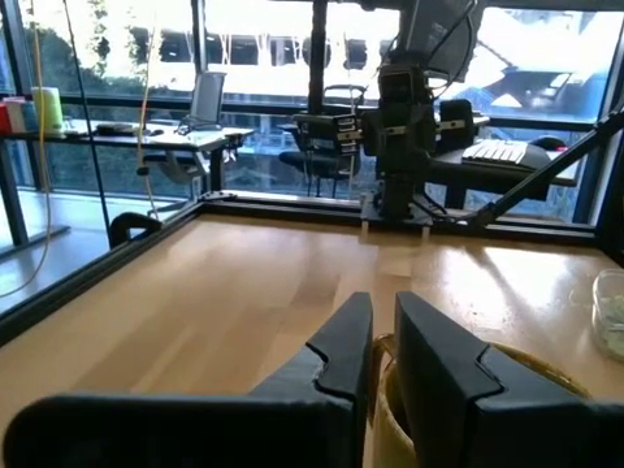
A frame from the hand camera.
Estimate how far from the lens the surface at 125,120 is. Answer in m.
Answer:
3.582
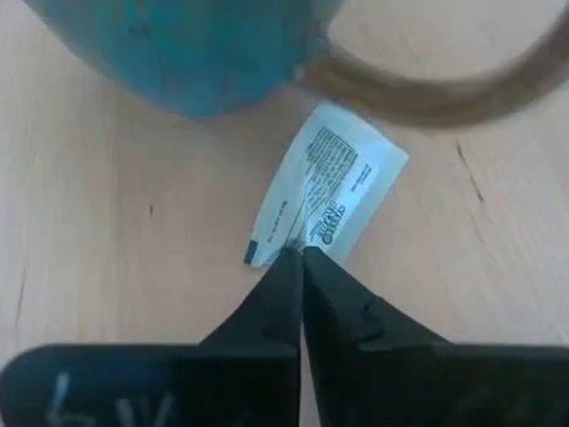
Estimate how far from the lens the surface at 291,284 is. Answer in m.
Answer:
0.084
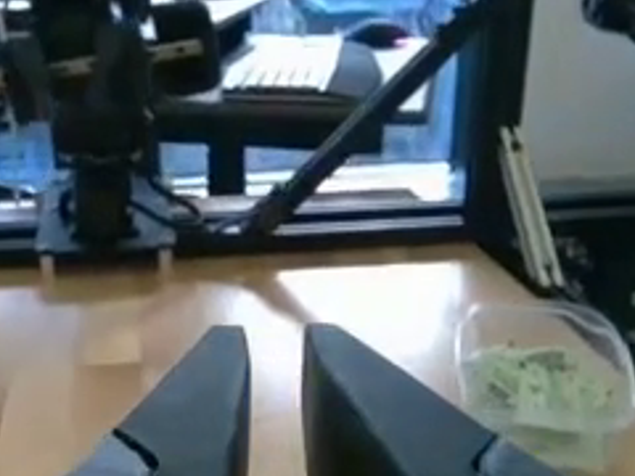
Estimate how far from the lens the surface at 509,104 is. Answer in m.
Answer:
0.831
